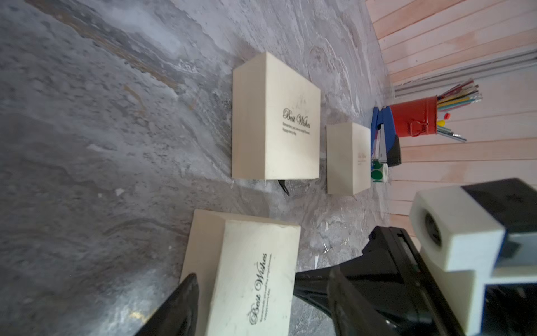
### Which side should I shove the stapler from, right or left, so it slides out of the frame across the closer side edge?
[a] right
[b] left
b

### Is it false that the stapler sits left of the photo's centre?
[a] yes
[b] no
a

